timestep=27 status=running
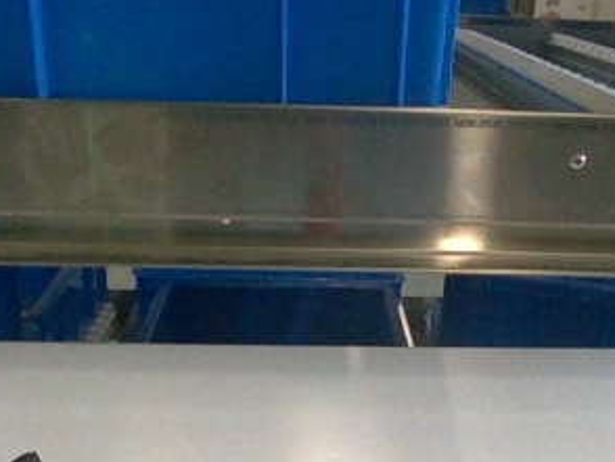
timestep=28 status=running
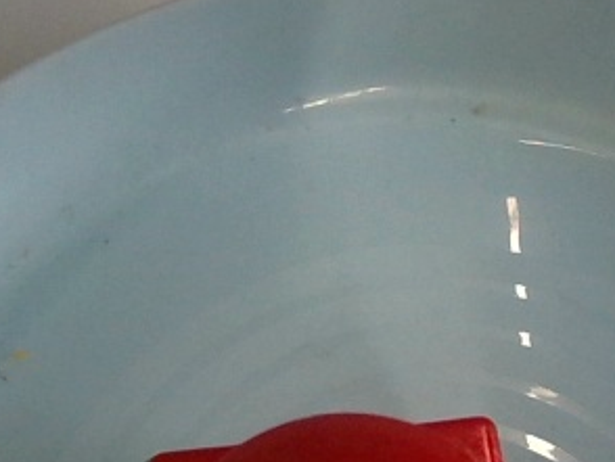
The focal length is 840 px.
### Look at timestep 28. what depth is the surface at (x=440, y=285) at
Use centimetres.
12.0 cm, roughly.

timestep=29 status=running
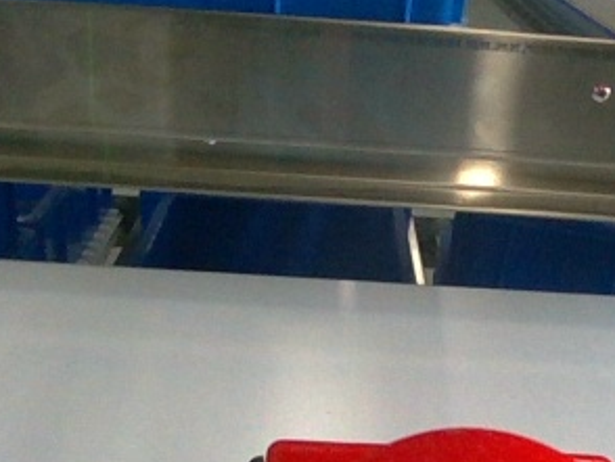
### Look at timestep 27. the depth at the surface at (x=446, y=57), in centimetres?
Maybe 49.2 cm.

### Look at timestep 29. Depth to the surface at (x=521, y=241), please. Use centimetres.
It's roughly 77.4 cm from the lens.

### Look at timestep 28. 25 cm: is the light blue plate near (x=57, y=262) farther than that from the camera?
No

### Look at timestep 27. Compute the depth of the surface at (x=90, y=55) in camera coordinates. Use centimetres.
The surface at (x=90, y=55) sits about 47.2 cm away.

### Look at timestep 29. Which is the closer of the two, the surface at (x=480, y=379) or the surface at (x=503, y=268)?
It looks like the surface at (x=480, y=379) is nearer.

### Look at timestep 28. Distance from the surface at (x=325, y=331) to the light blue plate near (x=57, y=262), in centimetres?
My estimate is 4.0 cm.

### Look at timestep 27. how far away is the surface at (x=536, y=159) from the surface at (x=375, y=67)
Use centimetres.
It's about 10.6 cm.

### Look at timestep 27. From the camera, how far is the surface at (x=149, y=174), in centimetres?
Close to 48.3 cm.

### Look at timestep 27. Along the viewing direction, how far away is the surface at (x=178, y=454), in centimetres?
That's 47.9 cm.

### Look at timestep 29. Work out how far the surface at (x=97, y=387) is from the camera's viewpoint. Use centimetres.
Close to 45.5 cm.

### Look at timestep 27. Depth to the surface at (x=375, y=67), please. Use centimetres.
About 47.6 cm from the camera.

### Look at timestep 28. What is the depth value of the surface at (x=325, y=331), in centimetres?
Close to 11.8 cm.

